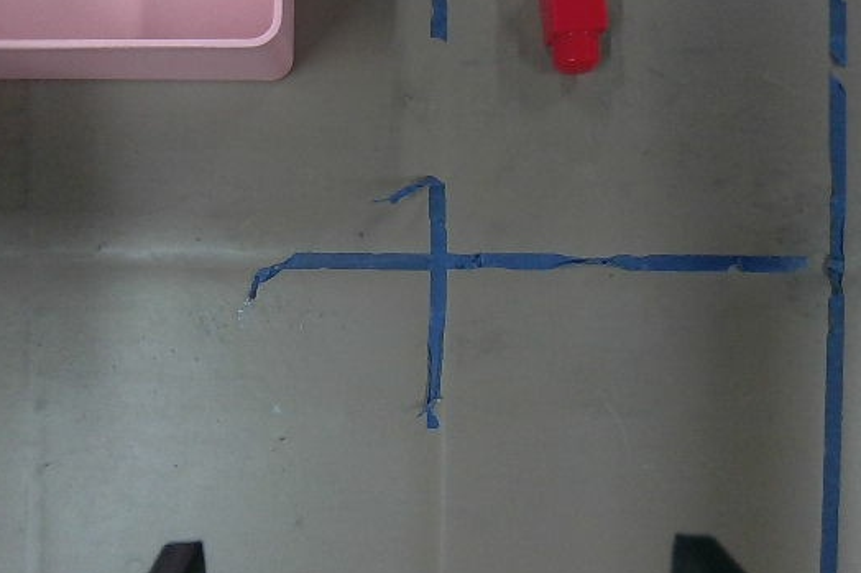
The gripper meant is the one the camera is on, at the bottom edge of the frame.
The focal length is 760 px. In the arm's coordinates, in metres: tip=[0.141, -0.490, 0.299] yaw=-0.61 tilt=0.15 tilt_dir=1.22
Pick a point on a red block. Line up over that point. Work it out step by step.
Red block: at (574, 17)
Going straight down, the gripper lands at: (419, 400)
Offset right in the image: about 0.091 m
Offset up in the image: about 0.219 m
Image right, in the arm's axes = (cos(yaw), sin(yaw)) = (cos(-0.61), sin(-0.61)) = (0.820, -0.573)
Image up, in the arm's axes = (-sin(yaw), cos(yaw)) = (0.573, 0.820)
Move = offset right * image right + offset up * image up = 0.091 * (0.820, -0.573) + 0.219 * (0.573, 0.820) = (0.200, 0.127) m
Target = tip + move = (0.141, -0.490) + (0.200, 0.127) = (0.341, -0.363) m
Distance to move = sqrt(0.200^2 + 0.127^2) = 0.237 m
Lined up to begin with (within 0.02 m)? 0.237 >= 0.02, so no
